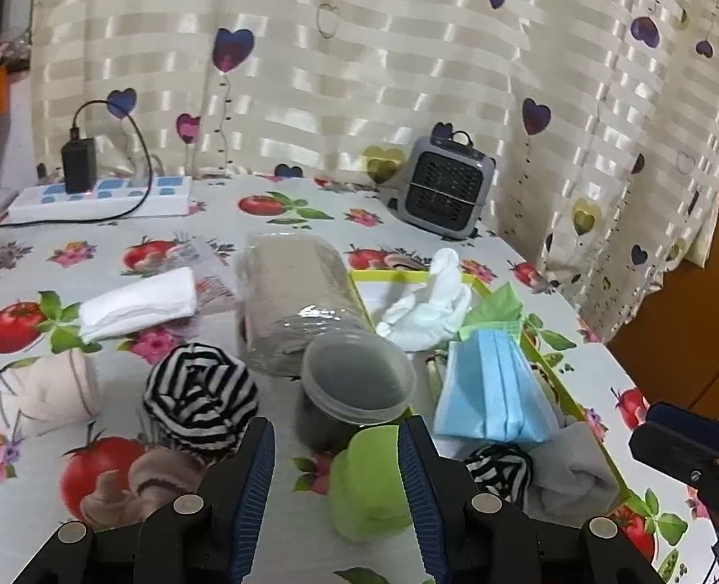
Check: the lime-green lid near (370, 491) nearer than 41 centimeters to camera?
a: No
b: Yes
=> b
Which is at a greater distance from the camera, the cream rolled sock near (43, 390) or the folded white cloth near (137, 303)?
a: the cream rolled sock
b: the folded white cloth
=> b
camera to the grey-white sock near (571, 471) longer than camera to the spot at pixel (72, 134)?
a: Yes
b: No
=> b
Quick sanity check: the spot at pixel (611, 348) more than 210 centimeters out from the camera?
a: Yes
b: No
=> b
